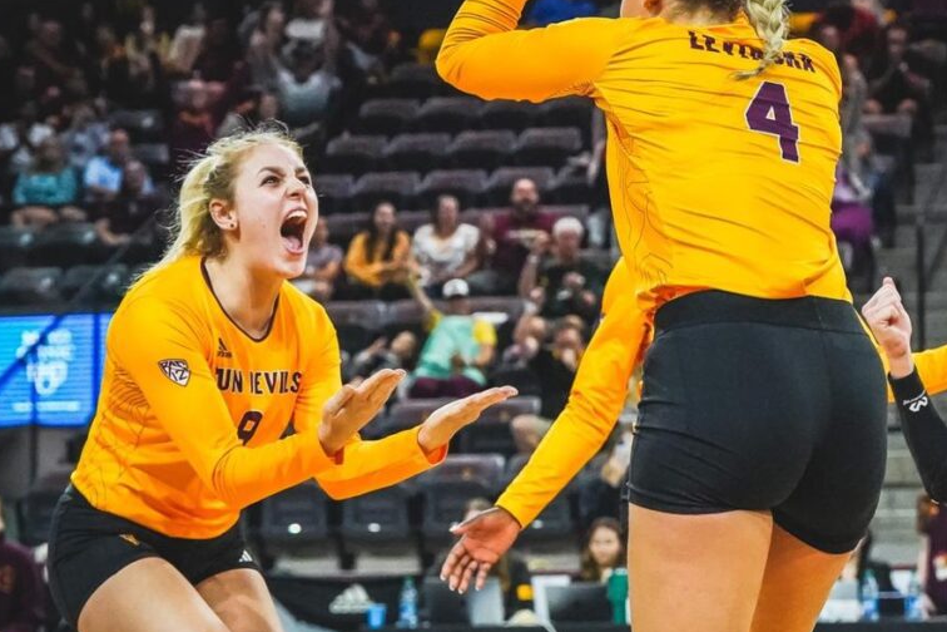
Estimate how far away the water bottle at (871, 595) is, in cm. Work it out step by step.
Edge pixels: (868, 570), (869, 621)
True size ~ 24.3 cm
Apparent size = sqrt((869 - 868)**2 + (621 - 570)**2) = 51 px
Focal length ~ 1950 px
Depth = focal length * true size / apparent size = 1950 * 24.3 / 51 = 929.1 cm
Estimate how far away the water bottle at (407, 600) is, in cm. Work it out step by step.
Edge pixels: (411, 577), (407, 628)
True size ~ 24.8 cm
Apparent size = sqrt((411 - 407)**2 + (628 - 577)**2) = 51 px
Depth = focal length * true size / apparent size = 1950 * 24.8 / 51 = 948.2 cm
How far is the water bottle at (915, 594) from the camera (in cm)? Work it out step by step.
Edge pixels: (915, 575), (916, 620)
True size ~ 22.5 cm
Apparent size = sqrt((916 - 915)**2 + (620 - 575)**2) = 45 px
Depth = focal length * true size / apparent size = 1950 * 22.5 / 45 = 975.0 cm
